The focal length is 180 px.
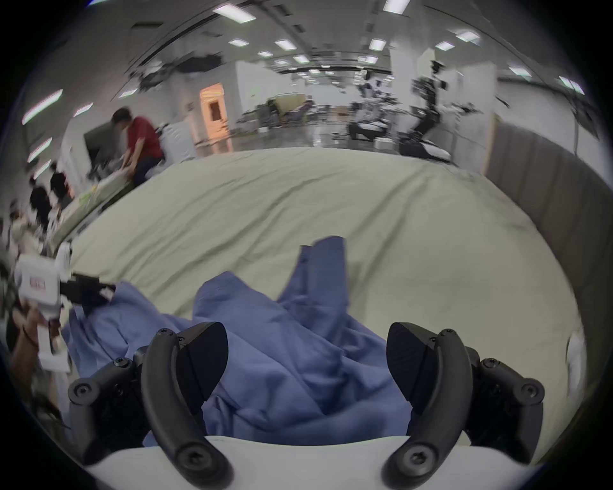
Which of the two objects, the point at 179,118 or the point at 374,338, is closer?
the point at 374,338

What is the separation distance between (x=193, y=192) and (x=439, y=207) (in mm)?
694

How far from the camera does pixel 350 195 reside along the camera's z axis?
1.308 feet

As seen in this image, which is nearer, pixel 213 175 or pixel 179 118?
pixel 213 175

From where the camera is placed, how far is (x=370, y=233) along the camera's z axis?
0.954ft

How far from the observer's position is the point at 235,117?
5506 millimetres

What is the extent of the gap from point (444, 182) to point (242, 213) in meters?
0.647

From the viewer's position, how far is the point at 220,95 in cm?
494.6

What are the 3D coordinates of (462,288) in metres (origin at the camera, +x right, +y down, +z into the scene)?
(0.226, 0.063, 0.196)

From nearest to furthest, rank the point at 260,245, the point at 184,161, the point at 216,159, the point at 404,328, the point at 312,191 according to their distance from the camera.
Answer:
the point at 404,328, the point at 260,245, the point at 312,191, the point at 216,159, the point at 184,161

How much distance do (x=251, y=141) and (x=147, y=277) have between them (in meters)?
4.873

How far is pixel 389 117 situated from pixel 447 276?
163.31 inches

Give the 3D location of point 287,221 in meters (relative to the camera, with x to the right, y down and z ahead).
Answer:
(-0.035, -0.043, 0.325)

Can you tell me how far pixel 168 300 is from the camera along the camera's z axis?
0.199 metres

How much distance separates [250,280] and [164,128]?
9.503ft

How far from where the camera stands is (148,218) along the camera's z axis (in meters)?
0.389

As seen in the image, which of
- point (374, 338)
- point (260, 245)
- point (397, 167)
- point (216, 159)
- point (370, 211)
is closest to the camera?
point (374, 338)

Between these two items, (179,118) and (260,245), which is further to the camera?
(179,118)

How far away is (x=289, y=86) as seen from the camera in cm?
512.1

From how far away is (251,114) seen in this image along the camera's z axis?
526.1 cm

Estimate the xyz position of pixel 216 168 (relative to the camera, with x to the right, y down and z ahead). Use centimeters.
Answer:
(-38.0, -32.8, 66.6)

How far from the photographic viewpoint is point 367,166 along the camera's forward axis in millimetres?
572

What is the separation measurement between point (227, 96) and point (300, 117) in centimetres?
304.0
